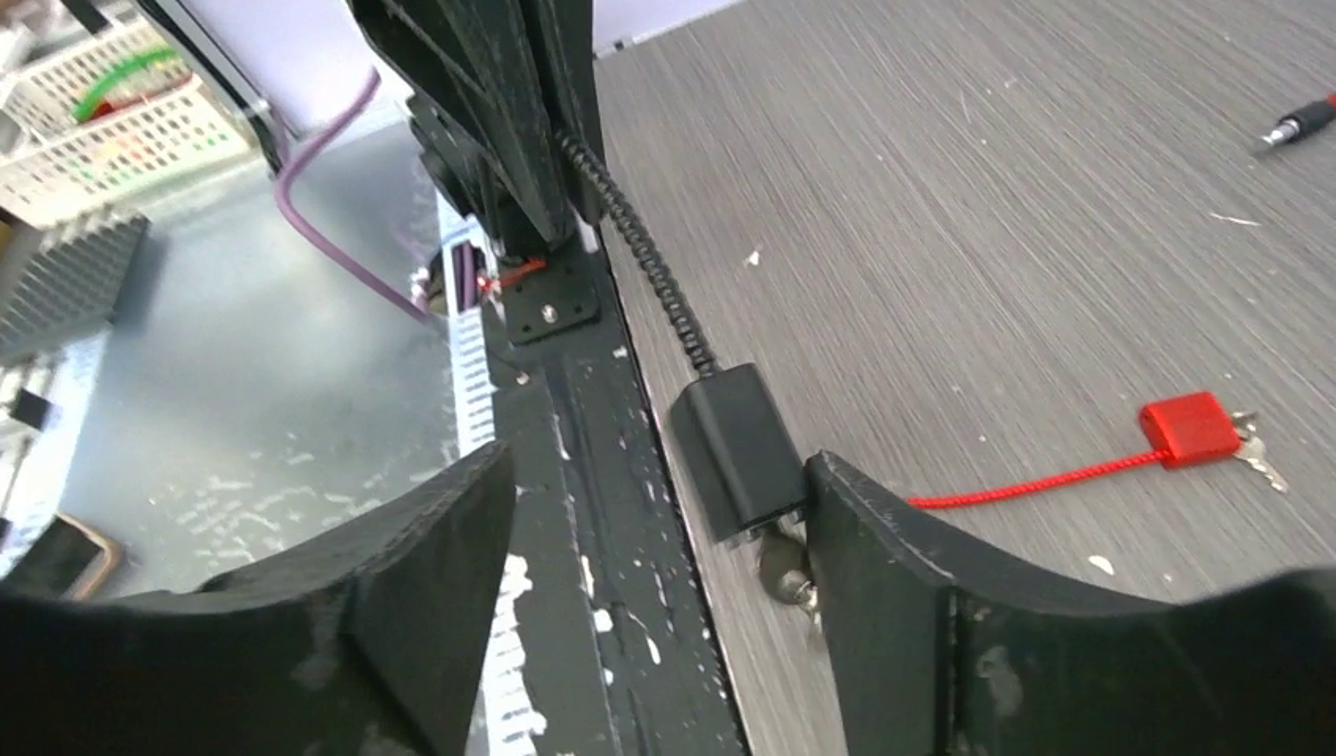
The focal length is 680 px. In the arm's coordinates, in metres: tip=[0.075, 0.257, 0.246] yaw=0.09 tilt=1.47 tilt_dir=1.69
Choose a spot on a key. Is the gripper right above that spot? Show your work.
Key: pixel (1250, 452)
Where the gripper would land: (781, 666)
Gap right in the picture ≈ 0.242 m
Gap up in the picture ≈ 0.088 m
Picture right, in the arm's axes = (cos(yaw), sin(yaw)) = (cos(0.09), sin(0.09)) = (0.996, 0.090)
Picture up, in the arm's axes = (-sin(yaw), cos(yaw)) = (-0.090, 0.996)
Move = gap right * picture right + gap up * picture up = 0.242 * (0.996, 0.090) + 0.088 * (-0.090, 0.996) = (0.233, 0.109) m
Goal = tip + move = (0.075, 0.257) + (0.233, 0.109) = (0.308, 0.366) m
Length of the move = sqrt(0.233^2 + 0.109^2) = 0.257 m
Lined up (within 0.02 m)? 0.257 >= 0.02, so no
